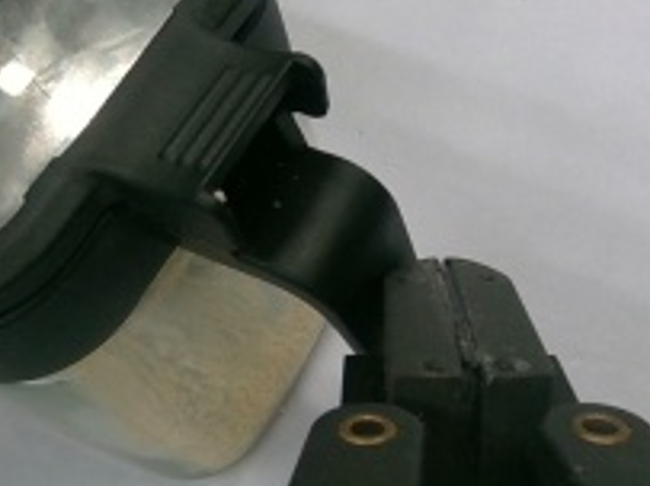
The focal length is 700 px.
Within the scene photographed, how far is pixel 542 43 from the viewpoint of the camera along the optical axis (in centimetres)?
19.2

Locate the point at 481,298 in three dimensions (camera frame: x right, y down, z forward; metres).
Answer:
(0.020, 0.007, 0.088)

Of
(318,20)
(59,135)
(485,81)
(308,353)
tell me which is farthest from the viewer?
(318,20)

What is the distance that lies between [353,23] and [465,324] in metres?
0.151

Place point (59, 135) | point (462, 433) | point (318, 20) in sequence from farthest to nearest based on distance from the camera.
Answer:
point (318, 20), point (59, 135), point (462, 433)

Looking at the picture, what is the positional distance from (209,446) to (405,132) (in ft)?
0.314

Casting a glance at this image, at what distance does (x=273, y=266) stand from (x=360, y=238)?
1.2 centimetres

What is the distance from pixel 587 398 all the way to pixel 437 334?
0.247 ft

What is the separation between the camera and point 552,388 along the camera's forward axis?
0.073 m

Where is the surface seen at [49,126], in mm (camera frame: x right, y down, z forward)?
(-36, -15, 96)

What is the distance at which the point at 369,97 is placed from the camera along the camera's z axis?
0.645 feet

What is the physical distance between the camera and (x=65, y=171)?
9.1 cm

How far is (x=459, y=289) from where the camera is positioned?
90mm

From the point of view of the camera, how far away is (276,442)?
0.151 m

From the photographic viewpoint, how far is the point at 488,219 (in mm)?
167

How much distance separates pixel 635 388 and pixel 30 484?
0.443ft

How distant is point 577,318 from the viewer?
0.148 meters

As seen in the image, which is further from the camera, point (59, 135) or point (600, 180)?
point (600, 180)

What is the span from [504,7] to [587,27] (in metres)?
0.025

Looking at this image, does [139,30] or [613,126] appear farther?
[613,126]

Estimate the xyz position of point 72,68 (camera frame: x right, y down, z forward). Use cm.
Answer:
(-3.4, -2.4, 10.0)

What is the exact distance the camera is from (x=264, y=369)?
14.6cm
